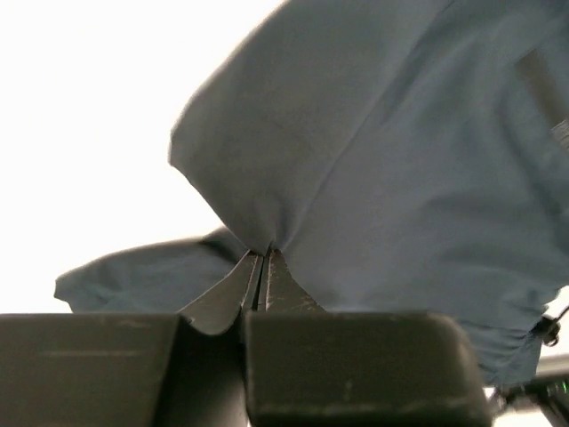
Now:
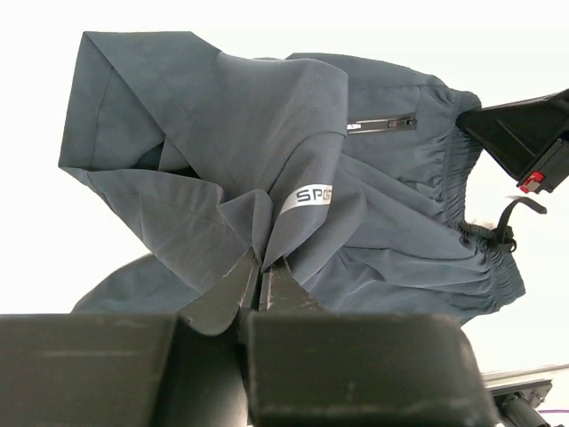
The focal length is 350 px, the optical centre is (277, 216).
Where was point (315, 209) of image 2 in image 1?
moved
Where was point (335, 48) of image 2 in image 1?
out of view
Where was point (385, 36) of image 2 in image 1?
out of view
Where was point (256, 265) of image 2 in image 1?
on the gripper
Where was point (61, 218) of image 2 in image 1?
out of view
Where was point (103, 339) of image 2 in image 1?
on the gripper
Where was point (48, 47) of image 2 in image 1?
out of view
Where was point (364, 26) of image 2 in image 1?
out of view
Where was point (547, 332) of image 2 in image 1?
out of view
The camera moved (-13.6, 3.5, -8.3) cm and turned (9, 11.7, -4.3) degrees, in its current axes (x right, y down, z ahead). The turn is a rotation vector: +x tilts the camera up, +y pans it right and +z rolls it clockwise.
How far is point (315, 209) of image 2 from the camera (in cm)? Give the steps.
Same point in image 1: it moved, so can't triangulate
Estimated depth ≈ 13.8 cm
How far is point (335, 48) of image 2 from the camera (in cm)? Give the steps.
Same point in image 1: out of view, so can't triangulate
Estimated depth ≈ 27.1 cm
